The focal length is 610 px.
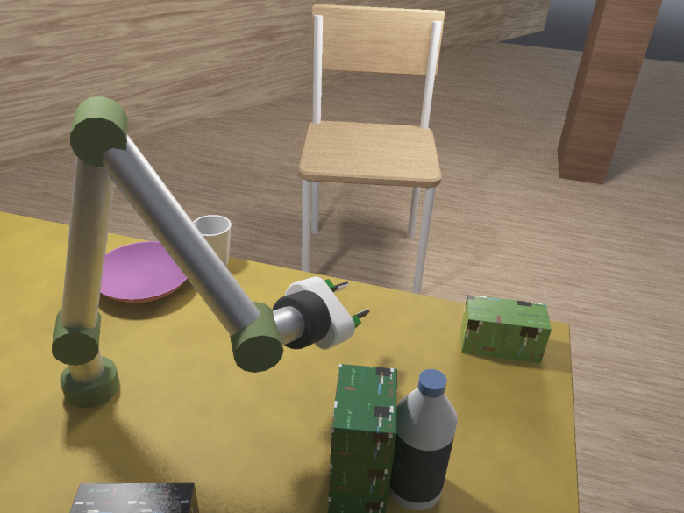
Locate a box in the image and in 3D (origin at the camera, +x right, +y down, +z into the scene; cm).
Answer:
(362, 443), at (2.1, 19.4, 62.9)

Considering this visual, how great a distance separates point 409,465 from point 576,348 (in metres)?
1.384

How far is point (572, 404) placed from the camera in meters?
0.882

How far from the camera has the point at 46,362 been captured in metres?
0.909

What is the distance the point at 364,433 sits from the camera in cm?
62.0

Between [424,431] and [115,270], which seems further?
[115,270]

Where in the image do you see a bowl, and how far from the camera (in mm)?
(140, 273), 1095 mm

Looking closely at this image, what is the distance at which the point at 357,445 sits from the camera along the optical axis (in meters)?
0.631

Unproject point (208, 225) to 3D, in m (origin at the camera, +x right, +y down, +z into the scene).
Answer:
(-0.248, -0.057, 1.125)

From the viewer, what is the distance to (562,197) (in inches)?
107.39

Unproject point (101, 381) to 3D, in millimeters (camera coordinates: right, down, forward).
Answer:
(-332, 172, 837)

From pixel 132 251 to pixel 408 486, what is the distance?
67.2 centimetres

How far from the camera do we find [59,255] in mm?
1137

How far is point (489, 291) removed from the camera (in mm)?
2132

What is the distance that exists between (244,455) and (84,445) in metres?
0.209

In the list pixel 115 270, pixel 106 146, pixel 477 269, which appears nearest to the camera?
pixel 106 146

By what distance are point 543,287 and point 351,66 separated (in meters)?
1.023

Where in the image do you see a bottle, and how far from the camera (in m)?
(423, 443), 0.663 m

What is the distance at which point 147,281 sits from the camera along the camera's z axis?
1.075 meters

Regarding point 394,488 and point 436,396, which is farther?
point 394,488
